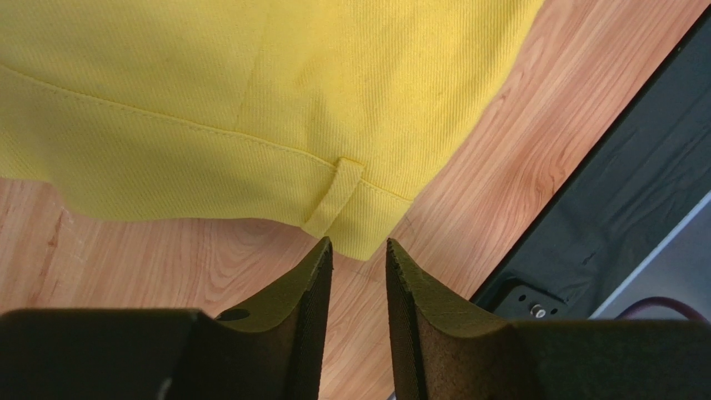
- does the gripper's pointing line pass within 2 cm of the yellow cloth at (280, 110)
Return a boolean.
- False
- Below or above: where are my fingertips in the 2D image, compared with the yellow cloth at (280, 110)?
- Below
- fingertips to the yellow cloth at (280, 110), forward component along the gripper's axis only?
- Approx. 4.1 cm
